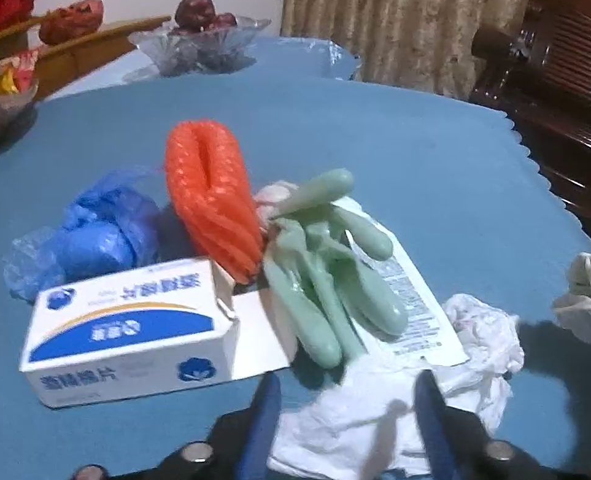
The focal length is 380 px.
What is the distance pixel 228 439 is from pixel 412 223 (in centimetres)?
22.6

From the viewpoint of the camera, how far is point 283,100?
466 mm

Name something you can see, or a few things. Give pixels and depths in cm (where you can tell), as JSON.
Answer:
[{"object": "white-and-blue box", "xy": [126, 334], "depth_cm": 14.9}, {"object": "green glove", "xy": [332, 264], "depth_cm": 19.3}, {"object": "blue table", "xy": [409, 142], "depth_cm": 38.7}, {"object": "blue bag", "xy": [95, 234], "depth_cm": 20.0}, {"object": "orange net sleeve", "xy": [209, 199]}, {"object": "printed tube", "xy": [413, 307], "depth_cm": 19.4}]

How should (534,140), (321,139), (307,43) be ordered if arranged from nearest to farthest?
1. (321,139)
2. (307,43)
3. (534,140)

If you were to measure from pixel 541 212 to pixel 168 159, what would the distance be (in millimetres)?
317

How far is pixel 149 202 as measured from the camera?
0.757 ft

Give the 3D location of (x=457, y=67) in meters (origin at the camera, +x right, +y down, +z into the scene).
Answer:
(0.871, -1.008, 1.832)

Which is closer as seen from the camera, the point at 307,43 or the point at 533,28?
the point at 307,43

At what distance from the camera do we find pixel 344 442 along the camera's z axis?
12.8 cm

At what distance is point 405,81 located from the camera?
2057 mm

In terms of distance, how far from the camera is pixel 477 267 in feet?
0.770

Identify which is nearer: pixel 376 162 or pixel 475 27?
pixel 376 162

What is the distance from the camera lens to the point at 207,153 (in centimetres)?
19.9

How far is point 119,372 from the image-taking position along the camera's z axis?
147 mm

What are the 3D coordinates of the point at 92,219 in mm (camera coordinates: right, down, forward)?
(-126, -16, 209)

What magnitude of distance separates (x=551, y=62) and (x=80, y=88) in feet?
5.845

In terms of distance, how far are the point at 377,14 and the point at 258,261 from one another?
2.248 metres

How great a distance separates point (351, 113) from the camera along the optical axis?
43.9cm
